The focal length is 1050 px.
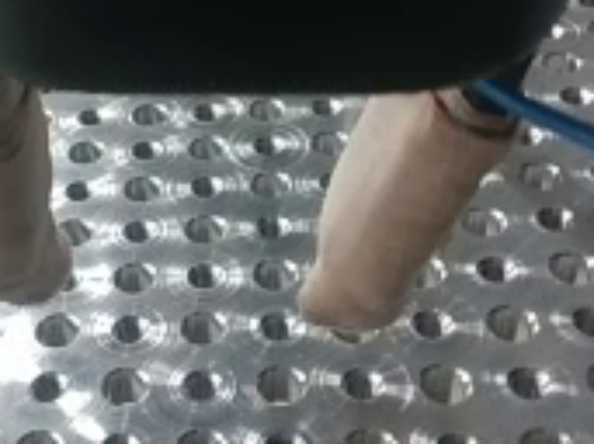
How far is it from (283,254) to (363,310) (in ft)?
0.200

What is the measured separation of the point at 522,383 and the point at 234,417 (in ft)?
0.167

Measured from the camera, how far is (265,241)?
0.726 feet

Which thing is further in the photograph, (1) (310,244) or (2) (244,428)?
(1) (310,244)

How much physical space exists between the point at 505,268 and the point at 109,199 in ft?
0.276

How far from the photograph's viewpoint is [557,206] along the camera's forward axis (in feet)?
0.754

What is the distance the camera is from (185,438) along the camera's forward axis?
185 mm

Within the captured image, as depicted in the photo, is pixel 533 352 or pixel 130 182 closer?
pixel 533 352

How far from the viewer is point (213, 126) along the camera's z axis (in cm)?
25.2

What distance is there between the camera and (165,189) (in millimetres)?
234

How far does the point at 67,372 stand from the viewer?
0.638 feet

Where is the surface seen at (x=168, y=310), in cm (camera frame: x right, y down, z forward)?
(-2.5, 1.7, 20.7)

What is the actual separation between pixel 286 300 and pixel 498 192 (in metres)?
0.055

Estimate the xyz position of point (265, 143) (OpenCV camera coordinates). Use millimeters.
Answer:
(-7, -18, 247)

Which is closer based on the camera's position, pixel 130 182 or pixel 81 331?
pixel 81 331

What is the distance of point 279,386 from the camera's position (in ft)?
0.638

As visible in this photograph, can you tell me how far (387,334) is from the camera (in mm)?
203

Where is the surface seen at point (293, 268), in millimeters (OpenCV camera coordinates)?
(-1, 9, 216)

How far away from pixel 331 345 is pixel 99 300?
0.047 m

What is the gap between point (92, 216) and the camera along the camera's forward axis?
22.7 cm
